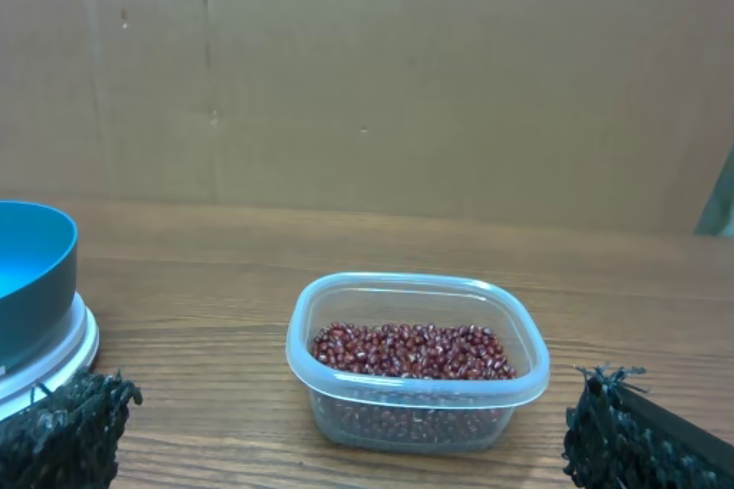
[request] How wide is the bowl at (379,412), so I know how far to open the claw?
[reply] It's about 0.15 meters across.
